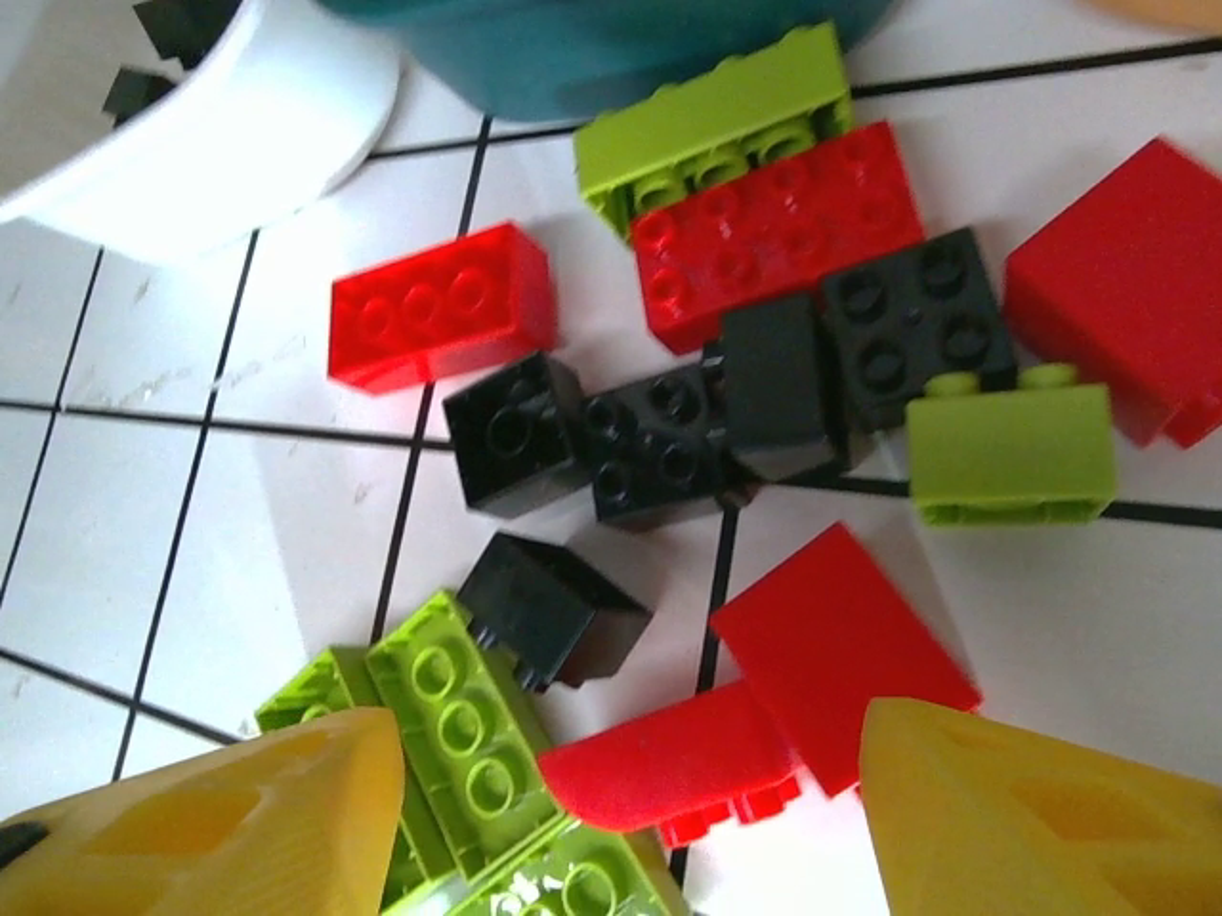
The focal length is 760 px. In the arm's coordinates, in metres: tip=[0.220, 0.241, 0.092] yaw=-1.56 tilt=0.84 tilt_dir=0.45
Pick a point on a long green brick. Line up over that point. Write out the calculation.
Long green brick: at (468, 724)
Where the gripper would land: (753, 721)
Offset right in the image: about -0.079 m
Offset up in the image: about -0.002 m
Image right, in the arm's axes = (cos(yaw), sin(yaw)) = (cos(-1.56), sin(-1.56)) = (0.011, -1.000)
Image up, in the arm's axes = (-sin(yaw), cos(yaw)) = (1.000, 0.011)
Move = offset right * image right + offset up * image up = -0.079 * (0.011, -1.000) + (-0.002) * (1.000, 0.011) = (-0.003, 0.079) m
New position = tip + move = (0.220, 0.241) + (-0.003, 0.079) = (0.217, 0.320) m
Length of the move = sqrt((-0.003)^2 + 0.079^2) = 0.079 m
Already lined up (within 0.02 m)? 0.079 >= 0.02, so no
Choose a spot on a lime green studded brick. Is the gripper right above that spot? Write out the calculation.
Lime green studded brick: at (778, 100)
Where the gripper would land: (753, 721)
Offset right in the image: about 0.016 m
Offset up in the image: about 0.127 m
Image right, in the arm's axes = (cos(yaw), sin(yaw)) = (cos(-1.56), sin(-1.56)) = (0.011, -1.000)
Image up, in the arm's axes = (-sin(yaw), cos(yaw)) = (1.000, 0.011)
Move = offset right * image right + offset up * image up = 0.016 * (0.011, -1.000) + 0.127 * (1.000, 0.011) = (0.127, -0.015) m
New position = tip + move = (0.220, 0.241) + (0.127, -0.015) = (0.347, 0.226) m
Length of the move = sqrt(0.127^2 + (-0.015)^2) = 0.128 m
Lined up (within 0.02 m)? 0.128 >= 0.02, so no
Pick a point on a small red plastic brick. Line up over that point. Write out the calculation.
Small red plastic brick: at (468, 304)
Where the gripper would land: (753, 721)
Offset right in the image: about -0.071 m
Offset up in the image: about 0.105 m
Image right, in the arm's axes = (cos(yaw), sin(yaw)) = (cos(-1.56), sin(-1.56)) = (0.011, -1.000)
Image up, in the arm's axes = (-sin(yaw), cos(yaw)) = (1.000, 0.011)
Move = offset right * image right + offset up * image up = -0.071 * (0.011, -1.000) + 0.105 * (1.000, 0.011) = (0.104, 0.072) m
New position = tip + move = (0.220, 0.241) + (0.104, 0.072) = (0.324, 0.313) m
Length of the move = sqrt(0.104^2 + 0.072^2) = 0.126 m
Already lined up (within 0.02 m)? 0.126 >= 0.02, so no
